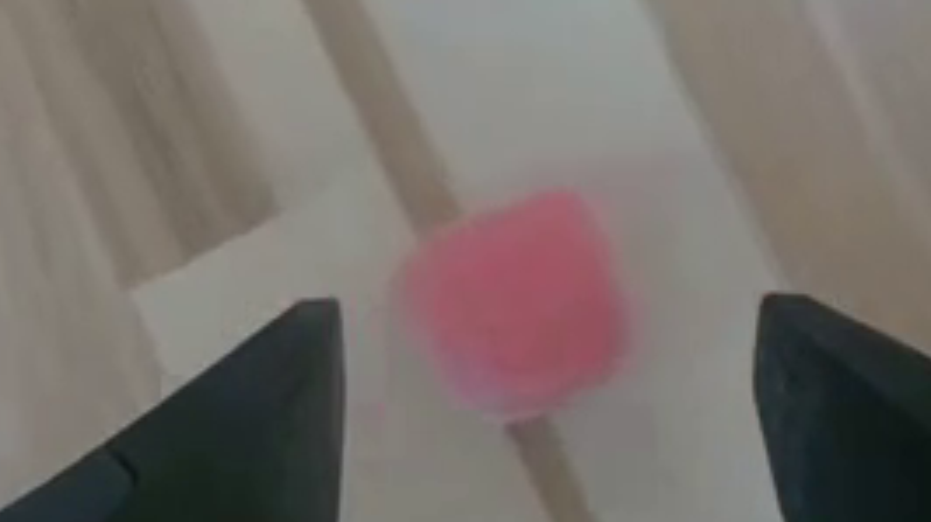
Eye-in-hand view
**How far is the pink ball from me, looking through this camera?**
5.8 in

**How wide should I open the fingers to get around the pink ball?**
1.1 in

